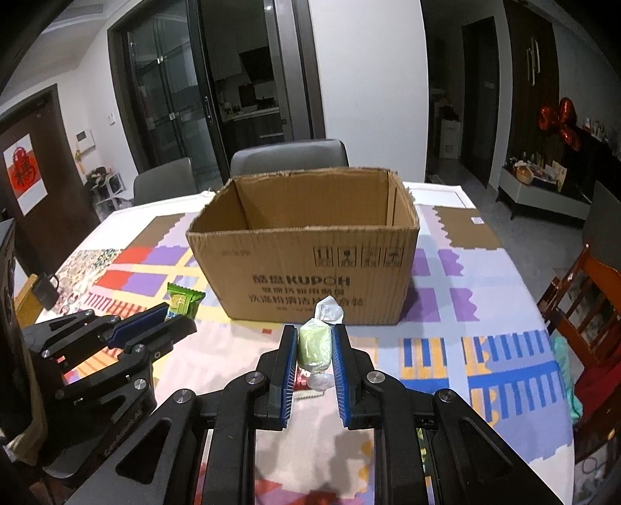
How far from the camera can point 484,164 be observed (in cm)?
217.5

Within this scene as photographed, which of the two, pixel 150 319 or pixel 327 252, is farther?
pixel 327 252

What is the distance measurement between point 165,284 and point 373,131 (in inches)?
49.99

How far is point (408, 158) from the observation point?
1.270m

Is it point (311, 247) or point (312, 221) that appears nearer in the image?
point (311, 247)

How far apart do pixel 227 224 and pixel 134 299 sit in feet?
0.923

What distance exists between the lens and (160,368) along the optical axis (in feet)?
0.872

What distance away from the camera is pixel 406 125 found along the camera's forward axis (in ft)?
3.749

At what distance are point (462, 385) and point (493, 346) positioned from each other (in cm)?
7.7

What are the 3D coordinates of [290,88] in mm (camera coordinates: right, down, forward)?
(-127, -1041, 1266)

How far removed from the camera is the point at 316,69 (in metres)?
1.027

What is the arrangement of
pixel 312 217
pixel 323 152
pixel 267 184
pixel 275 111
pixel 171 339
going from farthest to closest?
1. pixel 275 111
2. pixel 323 152
3. pixel 312 217
4. pixel 267 184
5. pixel 171 339

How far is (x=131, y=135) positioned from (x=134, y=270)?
172.2 centimetres

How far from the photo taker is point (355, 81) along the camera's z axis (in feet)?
3.404

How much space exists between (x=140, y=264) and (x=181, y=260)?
0.138 metres

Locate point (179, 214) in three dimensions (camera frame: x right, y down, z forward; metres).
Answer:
(-0.406, -0.122, 0.659)

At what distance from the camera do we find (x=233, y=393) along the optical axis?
0.212 ft

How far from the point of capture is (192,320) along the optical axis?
0.152m

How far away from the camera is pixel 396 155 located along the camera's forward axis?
1.275 meters

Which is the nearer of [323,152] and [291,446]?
[291,446]

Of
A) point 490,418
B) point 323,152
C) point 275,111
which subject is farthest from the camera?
point 275,111

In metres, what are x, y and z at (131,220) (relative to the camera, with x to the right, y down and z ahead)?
(-0.686, -0.134, 0.731)

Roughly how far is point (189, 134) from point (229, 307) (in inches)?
67.90
